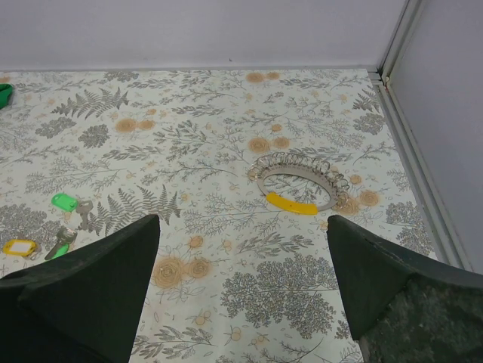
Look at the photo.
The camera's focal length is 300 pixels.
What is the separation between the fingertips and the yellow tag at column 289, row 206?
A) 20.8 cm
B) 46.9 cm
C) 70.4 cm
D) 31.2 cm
D) 31.2 cm
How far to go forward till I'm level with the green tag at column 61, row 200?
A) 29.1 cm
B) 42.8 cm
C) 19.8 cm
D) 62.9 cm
C) 19.8 cm
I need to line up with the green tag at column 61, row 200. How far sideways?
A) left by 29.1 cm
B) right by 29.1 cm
A) left by 29.1 cm
